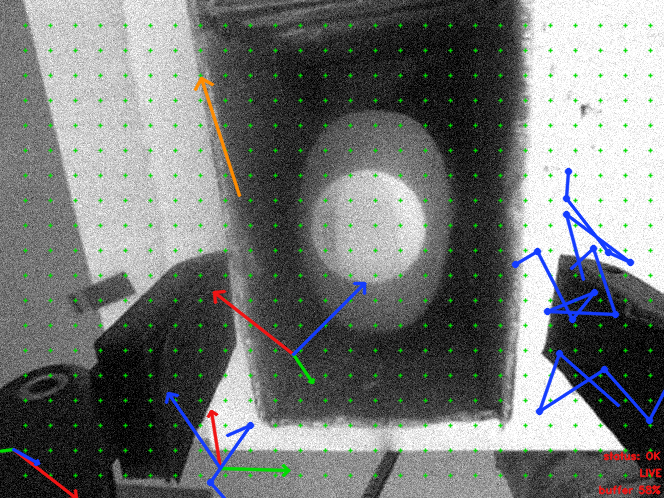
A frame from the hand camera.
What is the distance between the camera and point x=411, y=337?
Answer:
Roughly 24.7 cm from the viewpoint.
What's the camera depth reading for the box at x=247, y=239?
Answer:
Around 17.1 cm.
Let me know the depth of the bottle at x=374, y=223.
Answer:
The bottle at x=374, y=223 sits about 12.5 cm away.
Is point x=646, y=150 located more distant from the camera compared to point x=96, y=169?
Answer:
No.
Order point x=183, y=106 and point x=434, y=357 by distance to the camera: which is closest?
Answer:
Point x=434, y=357 is closest.
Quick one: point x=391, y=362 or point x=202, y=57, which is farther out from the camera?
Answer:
Point x=391, y=362 is the farther one.
